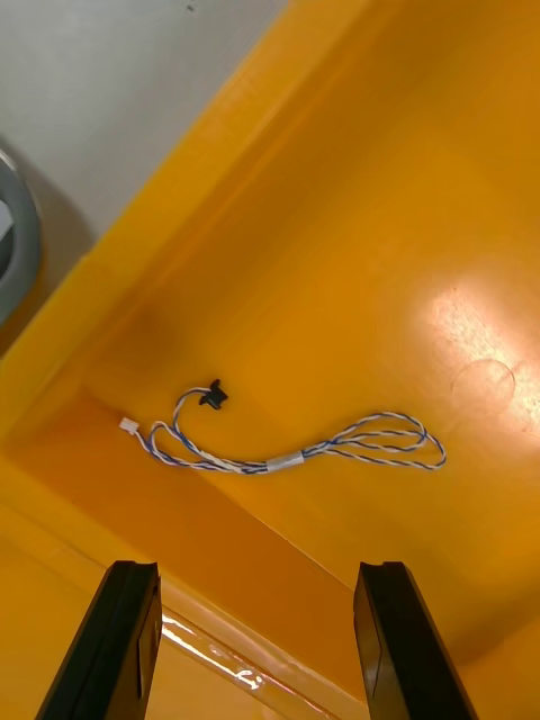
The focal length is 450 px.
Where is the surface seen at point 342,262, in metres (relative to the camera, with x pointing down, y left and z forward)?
(-0.044, -0.037, 0.202)

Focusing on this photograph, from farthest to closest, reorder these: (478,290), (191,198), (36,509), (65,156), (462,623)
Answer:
(462,623) → (478,290) → (65,156) → (36,509) → (191,198)

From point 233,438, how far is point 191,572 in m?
0.068

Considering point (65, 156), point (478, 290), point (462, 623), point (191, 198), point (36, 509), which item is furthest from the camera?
point (462, 623)

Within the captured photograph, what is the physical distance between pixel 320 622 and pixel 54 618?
165mm

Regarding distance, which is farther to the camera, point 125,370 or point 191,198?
point 125,370

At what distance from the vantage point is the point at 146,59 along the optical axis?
175 millimetres

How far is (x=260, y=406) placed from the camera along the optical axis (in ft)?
0.734

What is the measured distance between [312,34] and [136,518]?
18.0cm

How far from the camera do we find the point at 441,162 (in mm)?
189

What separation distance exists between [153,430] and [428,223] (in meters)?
0.163

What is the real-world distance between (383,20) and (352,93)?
27 millimetres

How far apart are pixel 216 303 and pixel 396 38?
130 mm

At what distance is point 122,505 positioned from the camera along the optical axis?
184 mm

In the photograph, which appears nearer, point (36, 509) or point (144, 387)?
point (36, 509)

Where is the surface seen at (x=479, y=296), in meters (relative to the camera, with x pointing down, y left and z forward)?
(-0.030, -0.103, 0.208)

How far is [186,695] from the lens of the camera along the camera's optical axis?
294 mm

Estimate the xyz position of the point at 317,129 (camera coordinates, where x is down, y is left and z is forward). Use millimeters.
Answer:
(-96, -24, 184)

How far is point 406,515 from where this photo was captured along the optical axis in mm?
247

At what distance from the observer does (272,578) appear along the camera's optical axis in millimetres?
221

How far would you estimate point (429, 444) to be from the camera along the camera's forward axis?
0.232 meters

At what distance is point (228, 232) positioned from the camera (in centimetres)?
19.7
